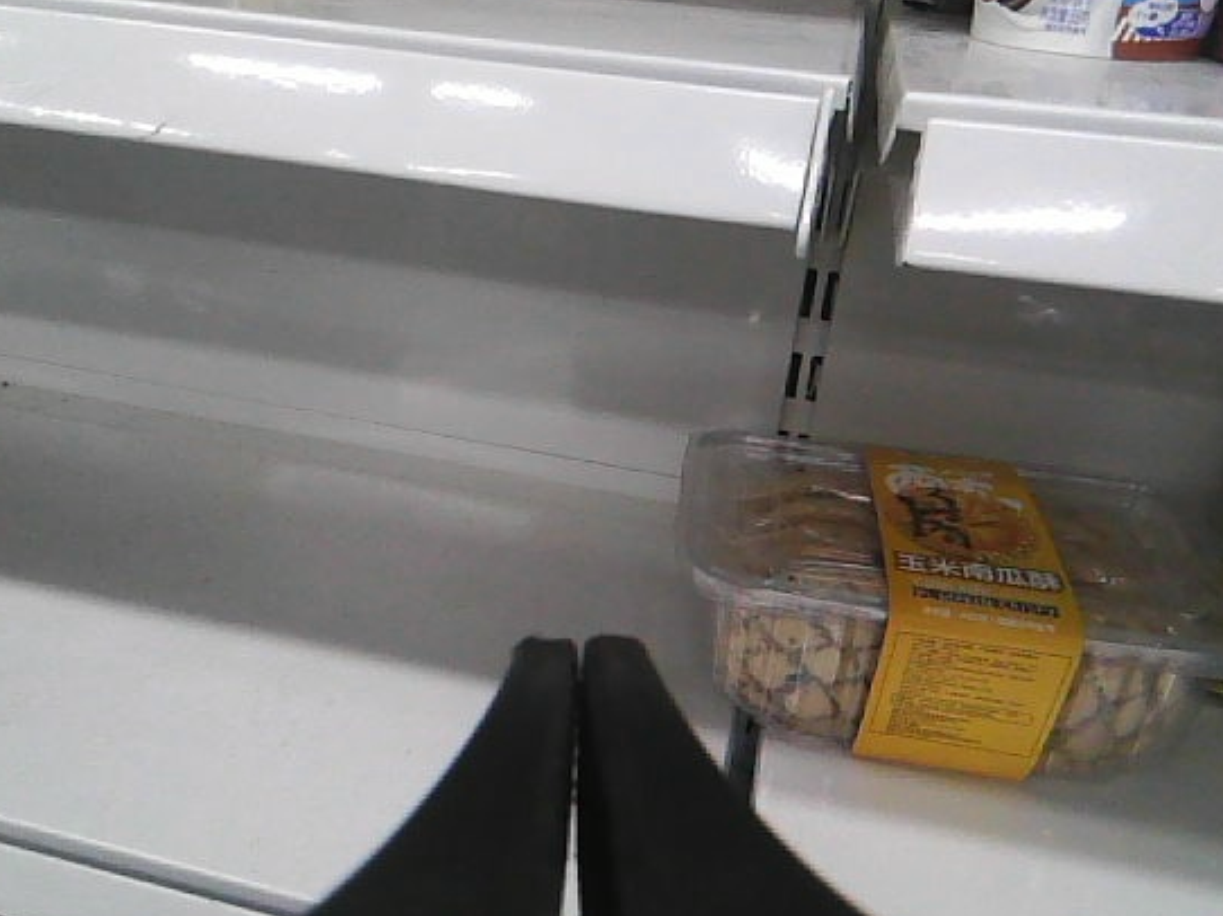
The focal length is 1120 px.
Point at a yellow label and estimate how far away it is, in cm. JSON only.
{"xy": [982, 632], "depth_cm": 43.5}
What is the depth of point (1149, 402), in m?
0.592
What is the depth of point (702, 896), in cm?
7.2
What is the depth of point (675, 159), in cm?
25.1
